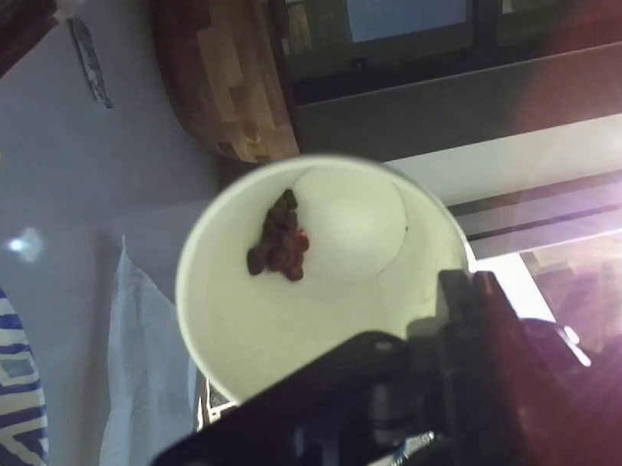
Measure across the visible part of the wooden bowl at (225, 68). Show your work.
True span ≈ 15.3 cm
Opposite edges: (161, 74), (282, 62)
Span in the image = √((282 - 161)² + (74 - 62)²) = 122 px
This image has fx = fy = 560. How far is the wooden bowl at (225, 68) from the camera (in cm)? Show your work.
Distance = focal length × true span / span in the image = 560 × 15.3 / 122 = 70.2 cm
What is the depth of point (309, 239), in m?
0.234
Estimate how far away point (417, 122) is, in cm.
103.0
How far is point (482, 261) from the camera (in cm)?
109.8
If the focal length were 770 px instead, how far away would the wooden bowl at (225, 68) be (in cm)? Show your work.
Distance = focal length × true span / span in the image = 770 × 15.3 / 122 = 96.6 cm
